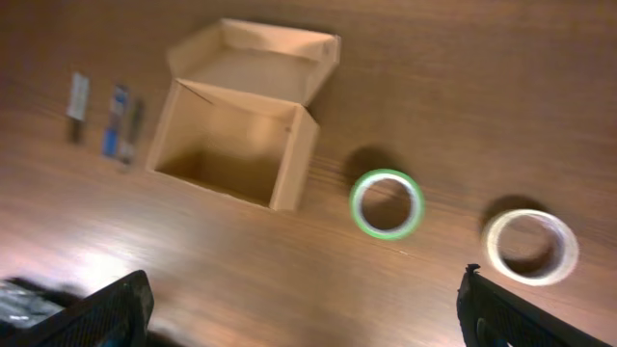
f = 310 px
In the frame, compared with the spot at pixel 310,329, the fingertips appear higher.
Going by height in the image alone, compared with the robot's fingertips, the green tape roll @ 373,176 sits higher.
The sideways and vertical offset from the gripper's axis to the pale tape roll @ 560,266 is 30.4 cm right and 18.5 cm down.
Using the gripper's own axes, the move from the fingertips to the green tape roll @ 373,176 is 8.6 cm right, 10.2 cm down and 29.7 cm forward.
